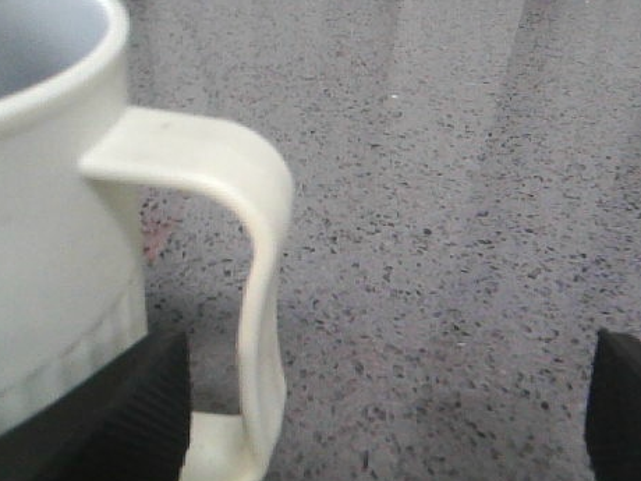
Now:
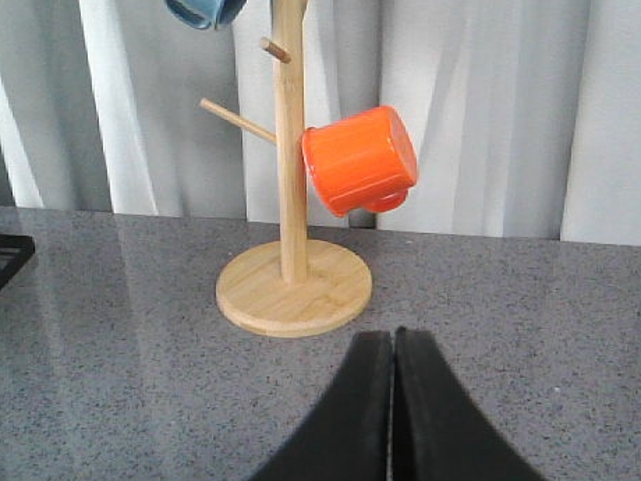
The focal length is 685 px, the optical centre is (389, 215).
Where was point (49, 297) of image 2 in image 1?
out of view
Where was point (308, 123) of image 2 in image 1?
out of view
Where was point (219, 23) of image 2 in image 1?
out of view
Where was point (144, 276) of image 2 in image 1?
out of view
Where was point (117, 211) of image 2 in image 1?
out of view
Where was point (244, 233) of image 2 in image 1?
out of view
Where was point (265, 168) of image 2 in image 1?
out of view
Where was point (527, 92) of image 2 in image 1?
out of view
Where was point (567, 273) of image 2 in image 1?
out of view
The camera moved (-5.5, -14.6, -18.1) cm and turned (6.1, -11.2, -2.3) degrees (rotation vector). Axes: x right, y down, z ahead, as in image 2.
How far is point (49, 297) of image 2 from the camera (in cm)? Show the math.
Same point in image 1: out of view, so can't triangulate
Depth by eye ≈ 57.1 cm
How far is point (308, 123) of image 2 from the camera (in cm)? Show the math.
Same point in image 1: out of view, so can't triangulate
Depth by eye ≈ 63.2 cm
